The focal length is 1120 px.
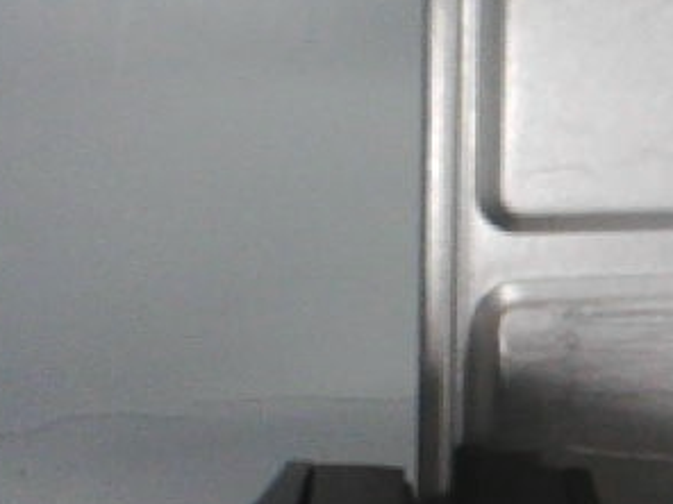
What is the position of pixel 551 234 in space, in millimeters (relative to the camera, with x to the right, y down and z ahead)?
(23, -2, 122)

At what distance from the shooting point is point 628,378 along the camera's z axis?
12.6cm

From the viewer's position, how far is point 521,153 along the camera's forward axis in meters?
0.120

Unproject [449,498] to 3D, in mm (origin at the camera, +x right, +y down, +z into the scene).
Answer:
(11, 25, 112)

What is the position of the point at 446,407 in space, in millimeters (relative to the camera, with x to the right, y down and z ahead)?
(12, 17, 119)

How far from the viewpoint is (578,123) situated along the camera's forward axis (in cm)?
12.0

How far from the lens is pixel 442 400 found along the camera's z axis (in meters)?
0.119

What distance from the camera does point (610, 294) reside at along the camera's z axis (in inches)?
4.85

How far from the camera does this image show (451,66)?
4.56 inches

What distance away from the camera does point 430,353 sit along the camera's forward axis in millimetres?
120

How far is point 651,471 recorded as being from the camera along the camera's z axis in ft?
0.421

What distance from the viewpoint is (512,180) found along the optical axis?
120mm
